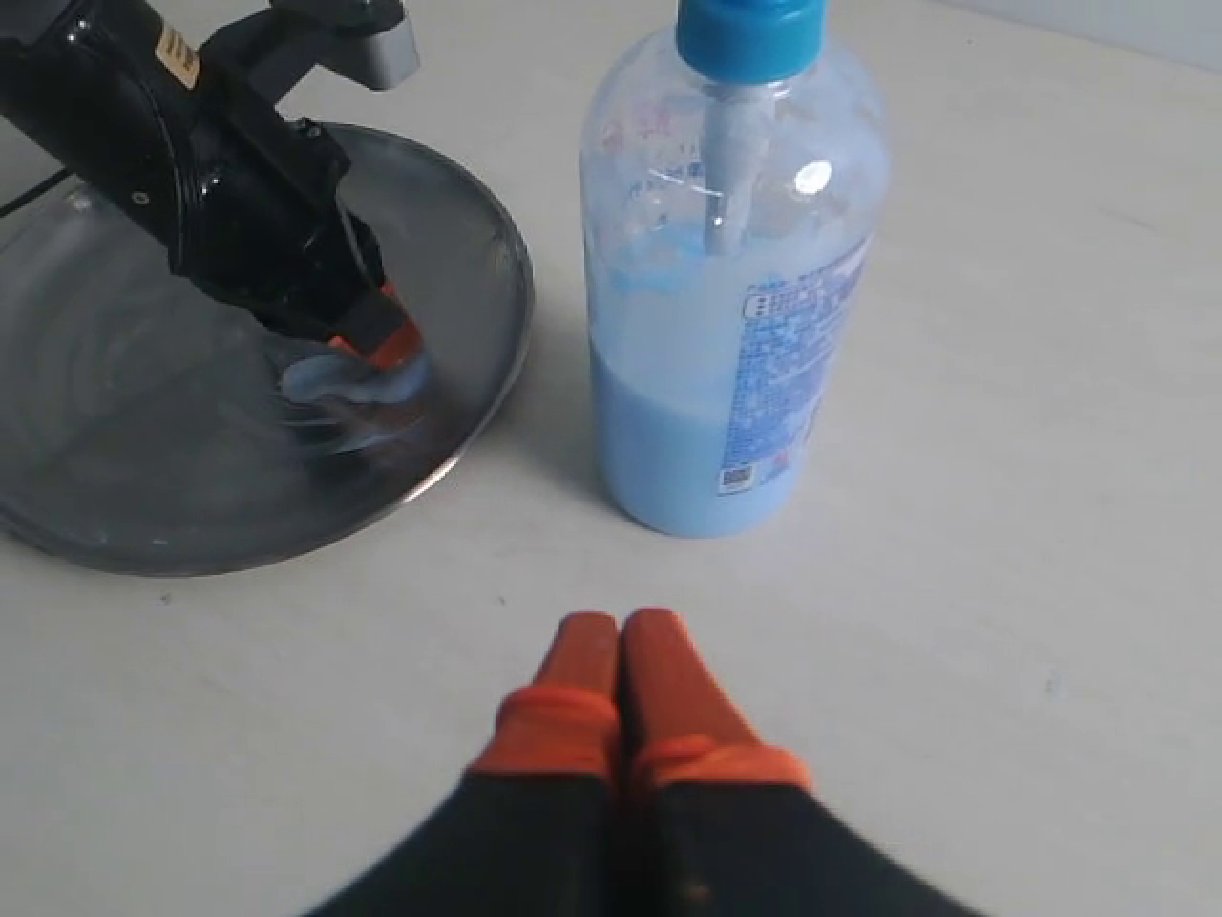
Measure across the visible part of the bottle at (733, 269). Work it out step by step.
Physical span ≈ 8.2 cm
Endpoints: (585, 269), (862, 269)
Span in the image = 862 - 585 = 277 px
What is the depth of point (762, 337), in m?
0.266
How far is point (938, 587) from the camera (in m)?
0.361
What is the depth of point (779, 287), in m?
0.251
